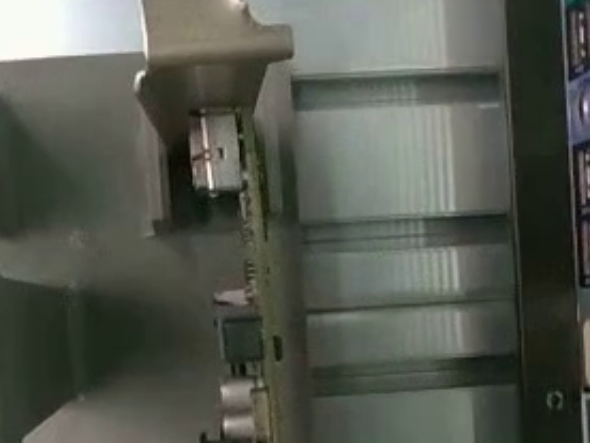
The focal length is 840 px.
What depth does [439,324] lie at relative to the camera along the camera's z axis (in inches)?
9.40

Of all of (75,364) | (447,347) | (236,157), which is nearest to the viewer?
(236,157)

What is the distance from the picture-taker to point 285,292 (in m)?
0.22

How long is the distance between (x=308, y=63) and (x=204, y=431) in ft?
0.34

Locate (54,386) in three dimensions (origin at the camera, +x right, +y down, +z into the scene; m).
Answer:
(-0.052, 0.036, 0.177)

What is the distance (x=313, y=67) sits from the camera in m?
0.24

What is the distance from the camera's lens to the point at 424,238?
0.789 ft

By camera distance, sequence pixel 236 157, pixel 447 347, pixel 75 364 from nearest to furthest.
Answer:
1. pixel 236 157
2. pixel 75 364
3. pixel 447 347

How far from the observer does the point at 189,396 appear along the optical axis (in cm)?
22.2

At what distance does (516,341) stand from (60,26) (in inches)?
6.02

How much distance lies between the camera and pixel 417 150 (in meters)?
0.24

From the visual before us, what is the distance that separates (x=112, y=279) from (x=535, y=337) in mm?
113

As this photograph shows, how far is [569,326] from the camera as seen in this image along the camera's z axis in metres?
0.23

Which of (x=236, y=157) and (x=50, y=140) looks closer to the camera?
(x=236, y=157)

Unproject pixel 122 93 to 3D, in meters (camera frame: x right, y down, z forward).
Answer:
(-0.046, -0.034, 0.228)

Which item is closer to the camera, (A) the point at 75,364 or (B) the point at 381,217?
(A) the point at 75,364

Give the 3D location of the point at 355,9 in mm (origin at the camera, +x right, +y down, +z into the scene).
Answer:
(16, -57, 244)

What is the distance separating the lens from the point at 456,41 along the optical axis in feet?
0.81

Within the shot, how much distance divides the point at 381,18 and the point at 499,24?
3.2 centimetres

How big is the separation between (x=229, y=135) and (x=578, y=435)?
0.13m

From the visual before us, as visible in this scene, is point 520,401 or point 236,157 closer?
point 236,157

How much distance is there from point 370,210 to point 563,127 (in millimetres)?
53

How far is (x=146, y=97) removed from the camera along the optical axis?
12.6 cm
